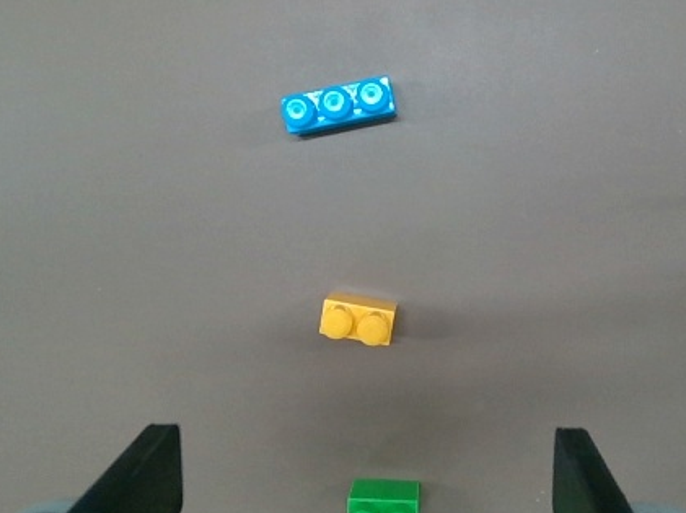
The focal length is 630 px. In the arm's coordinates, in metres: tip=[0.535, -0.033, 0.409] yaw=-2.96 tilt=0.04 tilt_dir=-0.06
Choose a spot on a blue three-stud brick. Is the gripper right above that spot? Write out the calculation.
Blue three-stud brick: at (364, 101)
Spot straight below the gripper: (419, 234)
Gap right in the picture: about -0.043 m
Gap up in the picture: about 0.119 m
Picture right, in the arm's axes = (cos(yaw), sin(yaw)) = (cos(-2.96), sin(-2.96)) = (-0.984, -0.181)
Picture up, in the arm's axes = (-sin(yaw), cos(yaw)) = (0.181, -0.984)
Move = gap right * picture right + gap up * picture up = -0.043 * (-0.984, -0.181) + 0.119 * (0.181, -0.984) = (0.064, -0.109) m
New position = tip + move = (0.535, -0.033) + (0.064, -0.109) = (0.599, -0.142) m
Length of the move = sqrt(0.064^2 + (-0.109)^2) = 0.126 m
Lined up (within 0.02 m)? 0.126 >= 0.02, so no
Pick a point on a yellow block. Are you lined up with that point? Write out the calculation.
Yellow block: at (360, 318)
Spot straight below the gripper: (419, 234)
Gap right in the picture: about -0.050 m
Gap up in the picture: about -0.067 m
Picture right, in the arm's axes = (cos(yaw), sin(yaw)) = (cos(-2.96), sin(-2.96)) = (-0.984, -0.181)
Picture up, in the arm's axes = (-sin(yaw), cos(yaw)) = (0.181, -0.984)
Move = gap right * picture right + gap up * picture up = -0.050 * (-0.984, -0.181) + (-0.067) * (0.181, -0.984) = (0.037, 0.075) m
New position = tip + move = (0.535, -0.033) + (0.037, 0.075) = (0.572, 0.042) m
Length of the move = sqrt(0.037^2 + 0.075^2) = 0.084 m
Lined up (within 0.02 m)? 0.084 >= 0.02, so no
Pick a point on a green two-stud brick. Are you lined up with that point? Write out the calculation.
Green two-stud brick: at (382, 505)
Spot straight below the gripper: (419, 234)
Gap right in the picture: about -0.035 m
Gap up in the picture: about -0.236 m
Picture right, in the arm's axes = (cos(yaw), sin(yaw)) = (cos(-2.96), sin(-2.96)) = (-0.984, -0.181)
Picture up, in the arm's axes = (-sin(yaw), cos(yaw)) = (0.181, -0.984)
Move = gap right * picture right + gap up * picture up = -0.035 * (-0.984, -0.181) + (-0.236) * (0.181, -0.984) = (-0.008, 0.239) m
New position = tip + move = (0.535, -0.033) + (-0.008, 0.239) = (0.527, 0.206) m
Length of the move = sqrt((-0.008)^2 + 0.239^2) = 0.239 m
Lined up (within 0.02 m)? 0.239 >= 0.02, so no
